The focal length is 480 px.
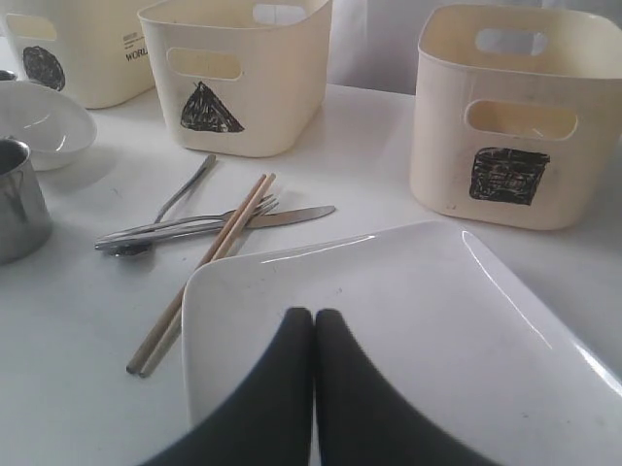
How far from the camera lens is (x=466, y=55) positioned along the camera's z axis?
0.594 meters

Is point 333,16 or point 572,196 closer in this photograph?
point 572,196

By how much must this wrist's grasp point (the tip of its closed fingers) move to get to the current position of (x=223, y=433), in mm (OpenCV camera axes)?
(-14, -3, -53)

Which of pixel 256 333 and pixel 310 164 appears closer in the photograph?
pixel 256 333

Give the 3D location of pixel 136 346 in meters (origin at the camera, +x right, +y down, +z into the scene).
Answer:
(-0.121, 0.092, 0.334)

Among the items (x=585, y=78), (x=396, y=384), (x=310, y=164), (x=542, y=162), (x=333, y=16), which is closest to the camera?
(x=396, y=384)

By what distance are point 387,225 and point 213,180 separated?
205 millimetres

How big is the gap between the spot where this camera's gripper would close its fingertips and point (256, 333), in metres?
0.233

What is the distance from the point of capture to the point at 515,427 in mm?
282

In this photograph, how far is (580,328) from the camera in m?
0.352

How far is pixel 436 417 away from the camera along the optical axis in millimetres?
287

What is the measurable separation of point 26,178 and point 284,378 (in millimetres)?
405

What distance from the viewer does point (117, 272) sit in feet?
1.316

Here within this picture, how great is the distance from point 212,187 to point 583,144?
0.355 meters

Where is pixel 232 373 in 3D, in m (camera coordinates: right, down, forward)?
(-0.051, 0.105, 0.315)

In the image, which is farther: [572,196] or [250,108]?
[250,108]

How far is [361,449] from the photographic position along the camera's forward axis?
6.2 centimetres

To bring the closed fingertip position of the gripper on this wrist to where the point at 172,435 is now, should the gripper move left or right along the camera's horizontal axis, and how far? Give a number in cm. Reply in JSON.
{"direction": "left", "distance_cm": 8.1}

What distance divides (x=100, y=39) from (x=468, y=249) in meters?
0.545

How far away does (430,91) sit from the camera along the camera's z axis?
414mm

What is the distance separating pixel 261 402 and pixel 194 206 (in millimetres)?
433

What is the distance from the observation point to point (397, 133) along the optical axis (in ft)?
2.113

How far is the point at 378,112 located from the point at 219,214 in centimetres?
33.1

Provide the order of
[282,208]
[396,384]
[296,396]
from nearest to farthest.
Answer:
1. [296,396]
2. [396,384]
3. [282,208]

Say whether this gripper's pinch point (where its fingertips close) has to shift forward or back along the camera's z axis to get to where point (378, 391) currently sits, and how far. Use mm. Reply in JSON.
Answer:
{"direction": "back", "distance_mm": 41}

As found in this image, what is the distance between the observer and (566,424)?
28.4 cm

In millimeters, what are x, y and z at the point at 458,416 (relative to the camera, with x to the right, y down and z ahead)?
(88, 121, 288)
